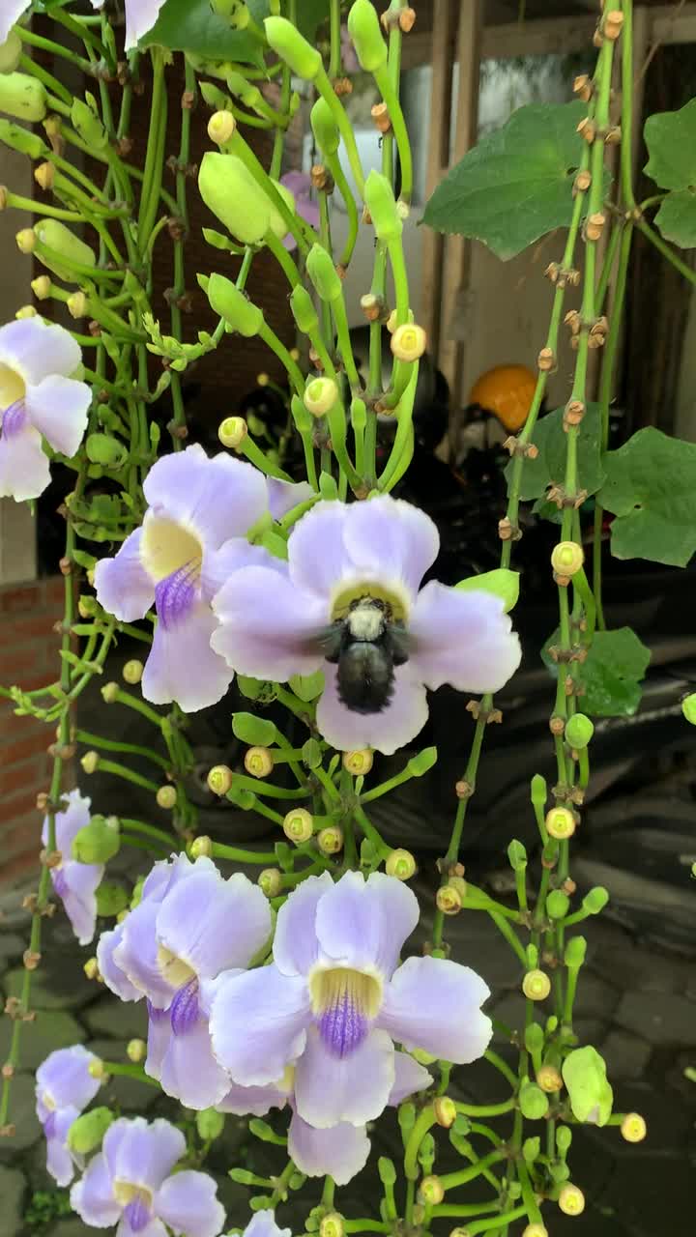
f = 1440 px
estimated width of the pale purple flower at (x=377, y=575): 7 centimeters
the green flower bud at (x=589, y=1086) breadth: 1 centimeter
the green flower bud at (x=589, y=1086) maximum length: 2 centimeters
